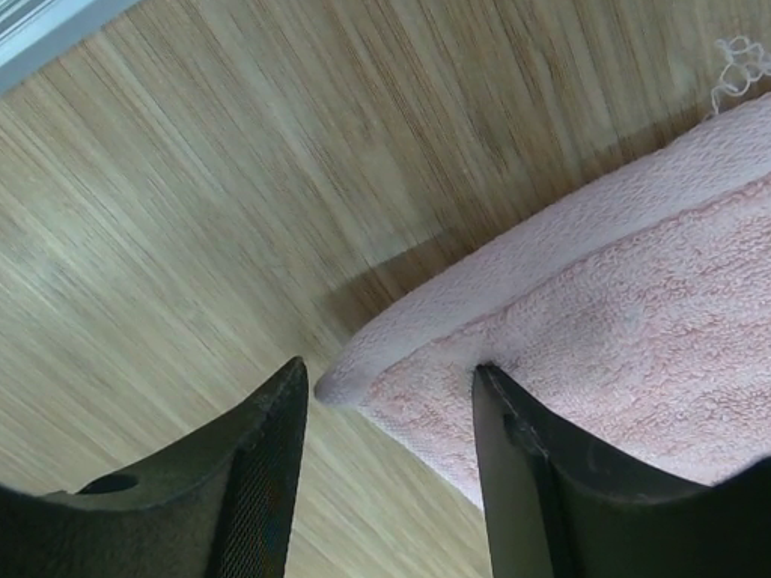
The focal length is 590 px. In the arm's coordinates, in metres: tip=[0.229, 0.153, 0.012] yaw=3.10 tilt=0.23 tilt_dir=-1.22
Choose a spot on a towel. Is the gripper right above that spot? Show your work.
Towel: at (693, 307)
Going straight down, the gripper lands at: (394, 375)
Offset right in the picture ≈ 0.065 m
Offset up in the picture ≈ 0.027 m
Picture right, in the arm's axes = (cos(yaw), sin(yaw)) = (cos(3.10), sin(3.10)) = (-0.999, 0.042)
Picture up, in the arm's axes = (-sin(yaw), cos(yaw)) = (-0.042, -0.999)
Move = offset right × picture right + offset up × picture up = 0.065 × (-0.999, 0.042) + 0.027 × (-0.042, -0.999) = (-0.066, -0.024) m
Target = tip + move = (0.229, 0.153) + (-0.066, -0.024) = (0.163, 0.129) m
Distance to move = √((-0.066)² + (-0.024)²) = 0.070 m
Lined up (within 0.02 m)? 0.070 ≥ 0.02, so no
